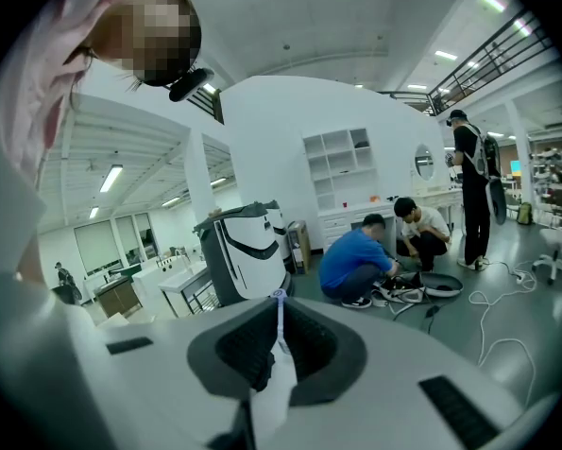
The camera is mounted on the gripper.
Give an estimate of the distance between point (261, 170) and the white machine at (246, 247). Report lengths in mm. 1659 mm
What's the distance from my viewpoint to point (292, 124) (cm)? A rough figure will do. 209 cm
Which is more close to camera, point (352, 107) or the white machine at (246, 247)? The white machine at (246, 247)
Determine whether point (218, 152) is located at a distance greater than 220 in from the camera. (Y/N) N
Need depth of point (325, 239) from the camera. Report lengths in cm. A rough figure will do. 180 cm
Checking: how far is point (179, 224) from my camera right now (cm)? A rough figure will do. 574 cm
